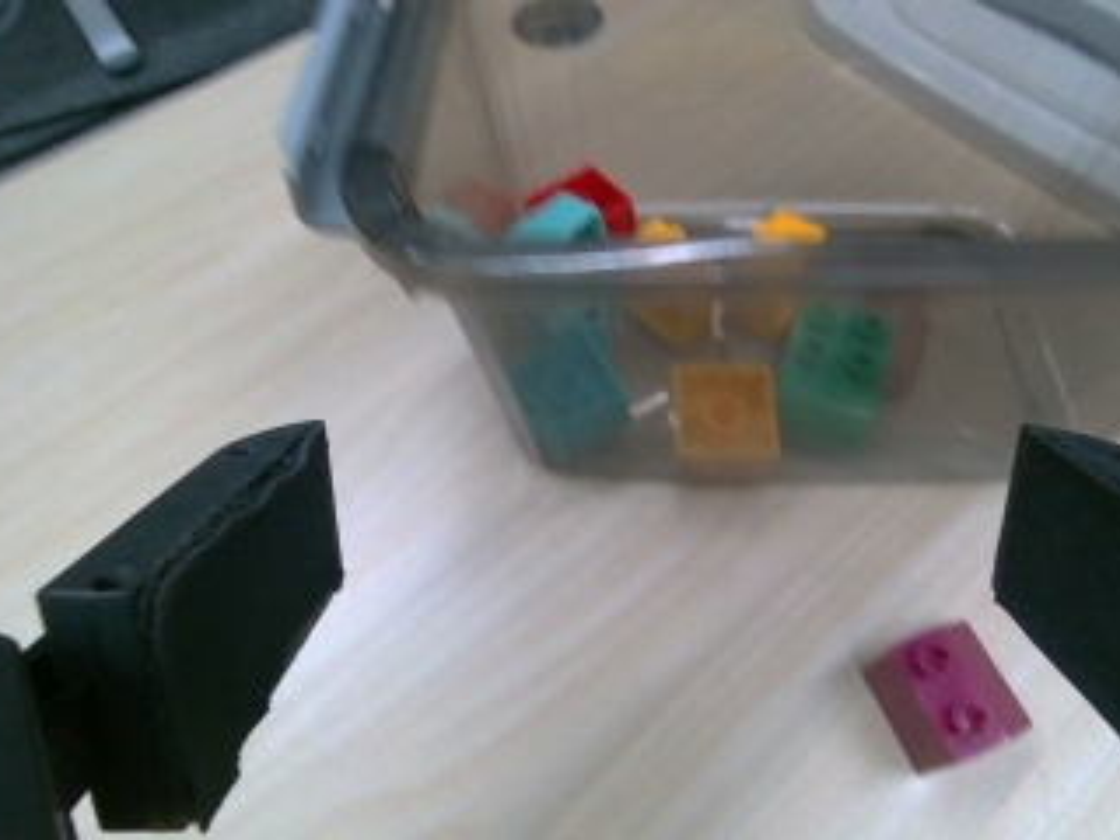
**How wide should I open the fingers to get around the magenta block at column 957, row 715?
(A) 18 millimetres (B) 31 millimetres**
B

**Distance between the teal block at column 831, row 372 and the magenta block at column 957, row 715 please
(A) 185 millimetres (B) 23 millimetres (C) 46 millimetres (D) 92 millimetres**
D

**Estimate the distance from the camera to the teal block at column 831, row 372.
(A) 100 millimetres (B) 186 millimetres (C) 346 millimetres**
B

